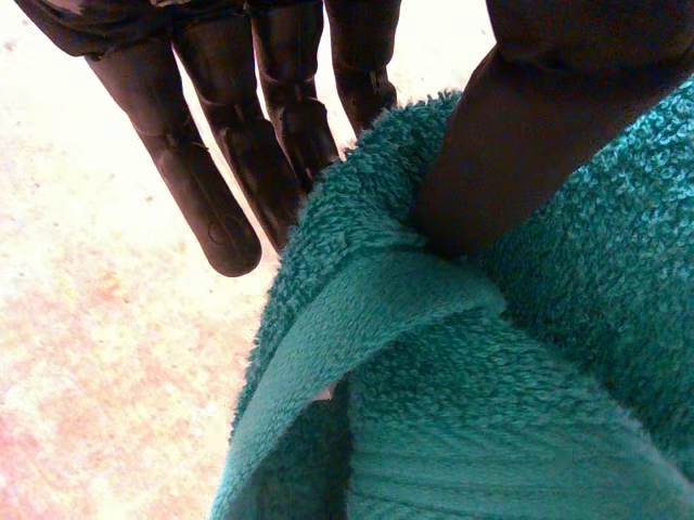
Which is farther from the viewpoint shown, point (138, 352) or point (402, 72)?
point (402, 72)

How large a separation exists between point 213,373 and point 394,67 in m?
0.625

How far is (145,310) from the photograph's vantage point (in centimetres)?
64.2

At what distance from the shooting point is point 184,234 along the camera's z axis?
66.5 cm

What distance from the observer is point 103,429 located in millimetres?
616

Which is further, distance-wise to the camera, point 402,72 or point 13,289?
point 402,72

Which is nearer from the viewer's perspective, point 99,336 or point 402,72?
point 99,336

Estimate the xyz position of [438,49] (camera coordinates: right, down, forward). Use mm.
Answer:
(175, -415, 819)

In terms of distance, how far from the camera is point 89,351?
2.023 ft

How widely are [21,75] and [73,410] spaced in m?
0.491

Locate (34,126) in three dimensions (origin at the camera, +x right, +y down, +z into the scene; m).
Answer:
(-0.456, -0.200, 0.613)

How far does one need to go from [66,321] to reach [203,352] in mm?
197

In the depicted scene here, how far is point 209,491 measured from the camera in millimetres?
651

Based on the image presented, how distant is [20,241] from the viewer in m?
0.599

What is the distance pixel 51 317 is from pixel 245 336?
0.275m

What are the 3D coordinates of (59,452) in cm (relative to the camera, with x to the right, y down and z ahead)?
(-41.0, 26.8, 59.9)

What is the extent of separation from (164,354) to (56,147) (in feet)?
1.129

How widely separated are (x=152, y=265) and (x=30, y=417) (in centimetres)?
26.4

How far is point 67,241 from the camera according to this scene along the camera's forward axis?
61.7 cm

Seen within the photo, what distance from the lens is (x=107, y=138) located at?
640mm

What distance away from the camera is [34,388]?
59.5 centimetres
